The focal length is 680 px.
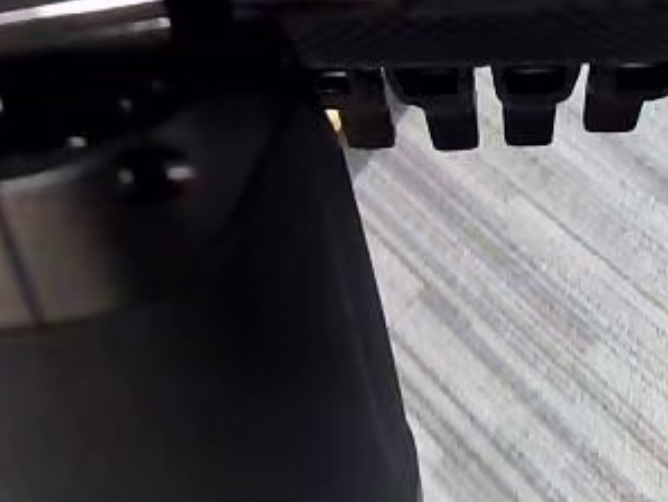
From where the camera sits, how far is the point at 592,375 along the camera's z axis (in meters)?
0.557

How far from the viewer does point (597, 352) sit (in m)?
0.558

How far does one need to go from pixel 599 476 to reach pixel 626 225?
0.216m

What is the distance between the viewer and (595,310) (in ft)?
1.849

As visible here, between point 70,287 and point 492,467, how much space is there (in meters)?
0.602

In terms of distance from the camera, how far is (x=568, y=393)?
0.567m

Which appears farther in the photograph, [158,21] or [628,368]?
[628,368]

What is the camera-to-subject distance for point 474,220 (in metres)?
0.636

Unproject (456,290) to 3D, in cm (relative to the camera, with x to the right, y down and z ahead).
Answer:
(11.8, 3.8, 63.8)

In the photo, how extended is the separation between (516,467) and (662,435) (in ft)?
0.427

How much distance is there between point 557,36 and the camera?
0.060 meters

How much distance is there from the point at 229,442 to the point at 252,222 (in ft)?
0.053

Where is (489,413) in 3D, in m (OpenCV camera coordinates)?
(0.142, 0.149, 0.604)

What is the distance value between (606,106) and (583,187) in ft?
1.667

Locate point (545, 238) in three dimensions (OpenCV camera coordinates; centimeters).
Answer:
(19.4, -1.0, 59.6)

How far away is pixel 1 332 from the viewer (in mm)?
50

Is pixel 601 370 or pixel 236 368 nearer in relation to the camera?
pixel 236 368

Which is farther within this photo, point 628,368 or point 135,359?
point 628,368

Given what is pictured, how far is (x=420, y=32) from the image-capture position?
0.060m

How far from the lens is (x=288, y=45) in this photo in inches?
2.36

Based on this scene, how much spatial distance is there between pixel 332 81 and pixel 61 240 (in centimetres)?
4.1
